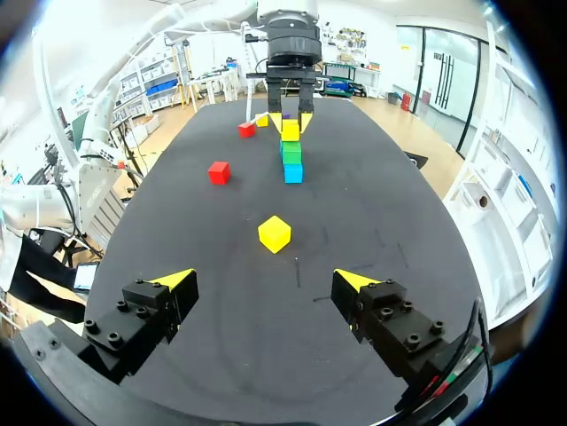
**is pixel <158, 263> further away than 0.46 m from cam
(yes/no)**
no

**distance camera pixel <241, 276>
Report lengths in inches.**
8.6 in

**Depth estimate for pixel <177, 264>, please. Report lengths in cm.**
23.1 cm

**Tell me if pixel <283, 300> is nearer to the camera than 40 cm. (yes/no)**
yes

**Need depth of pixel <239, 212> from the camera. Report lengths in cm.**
29.1 cm

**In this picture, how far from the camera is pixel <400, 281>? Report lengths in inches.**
7.5 in

